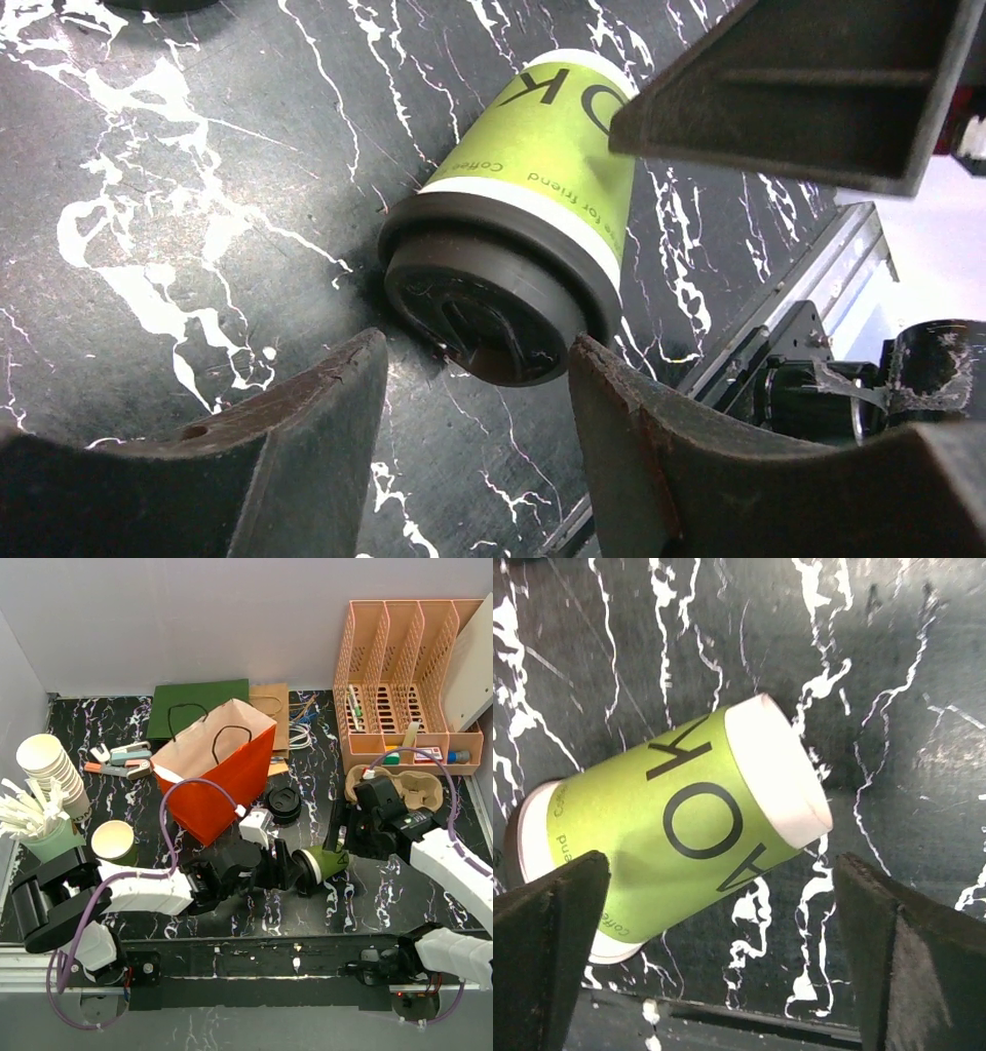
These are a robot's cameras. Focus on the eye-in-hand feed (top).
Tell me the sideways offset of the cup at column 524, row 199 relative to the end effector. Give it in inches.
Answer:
Right 0.6 inches
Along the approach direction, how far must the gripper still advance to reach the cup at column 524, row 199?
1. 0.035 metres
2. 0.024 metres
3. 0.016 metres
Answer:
1
